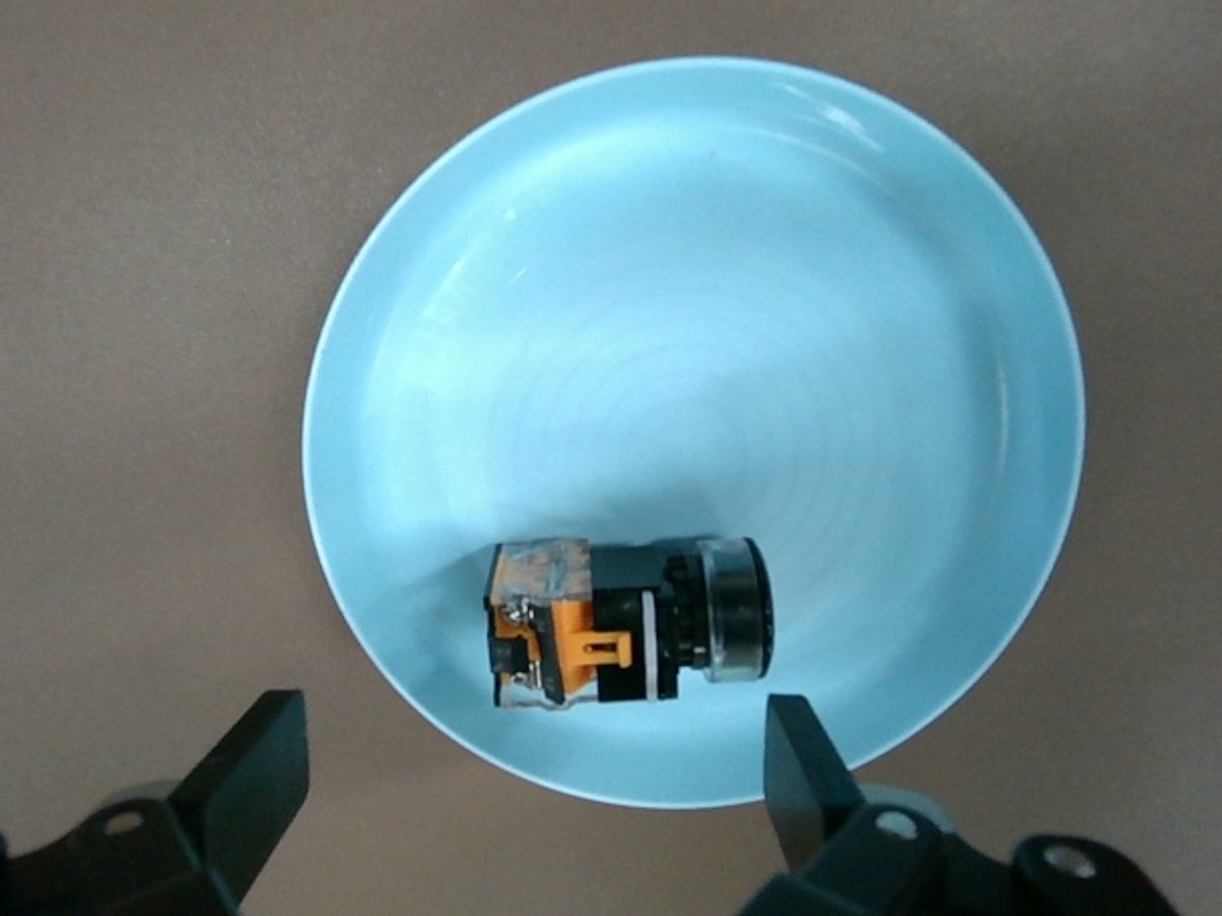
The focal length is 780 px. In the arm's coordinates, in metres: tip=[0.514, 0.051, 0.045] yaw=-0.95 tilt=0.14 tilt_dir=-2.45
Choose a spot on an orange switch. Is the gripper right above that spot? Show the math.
Orange switch: pixel (629, 623)
Going straight down, the gripper lands at: (539, 690)
Gap right in the picture ≈ 0.021 m
Gap up in the picture ≈ 0.017 m
Picture right, in the arm's axes = (cos(yaw), sin(yaw)) = (cos(-0.95), sin(-0.95)) = (0.582, -0.813)
Picture up, in the arm's axes = (-sin(yaw), cos(yaw)) = (0.813, 0.582)
Move = gap right * picture right + gap up * picture up = 0.021 * (0.582, -0.813) + 0.017 * (0.813, 0.582) = (0.026, -0.007) m
Goal = tip + move = (0.514, 0.051) + (0.026, -0.007) = (0.540, 0.044) m
Distance to move = sqrt(0.026^2 + (-0.007)^2) = 0.027 m
Lined up (within 0.02 m)? 0.027 >= 0.02, so no
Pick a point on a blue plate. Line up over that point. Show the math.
Blue plate: pixel (780, 252)
Going straight down, the gripper lands at: (539, 690)
Gap right in the picture ≈ 0.060 m
Gap up in the picture ≈ 0.098 m
Picture right, in the arm's axes = (cos(yaw), sin(yaw)) = (cos(-0.95), sin(-0.95)) = (0.582, -0.813)
Picture up, in the arm's axes = (-sin(yaw), cos(yaw)) = (0.813, 0.582)
Move = gap right * picture right + gap up * picture up = 0.060 * (0.582, -0.813) + 0.098 * (0.813, 0.582) = (0.115, 0.008) m
Goal = tip + move = (0.514, 0.051) + (0.115, 0.008) = (0.629, 0.059) m
Distance to move = sqrt(0.115^2 + 0.008^2) = 0.115 m
Lined up already (within 0.02 m)? 0.115 >= 0.02, so no
